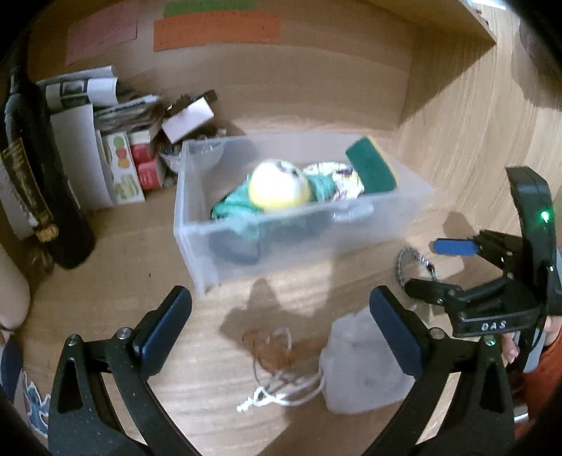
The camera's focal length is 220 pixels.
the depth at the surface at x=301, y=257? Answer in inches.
7.8 inches, roughly.
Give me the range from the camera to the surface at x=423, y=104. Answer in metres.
Roughly 0.341 metres from the viewpoint.
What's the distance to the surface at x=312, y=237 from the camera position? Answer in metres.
0.178 metres or so.
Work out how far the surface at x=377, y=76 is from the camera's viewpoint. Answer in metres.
Roughly 0.338 metres from the viewpoint.
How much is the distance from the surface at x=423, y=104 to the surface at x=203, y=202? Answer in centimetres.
My estimate is 48.2 centimetres.
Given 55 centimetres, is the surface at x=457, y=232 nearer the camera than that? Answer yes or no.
yes
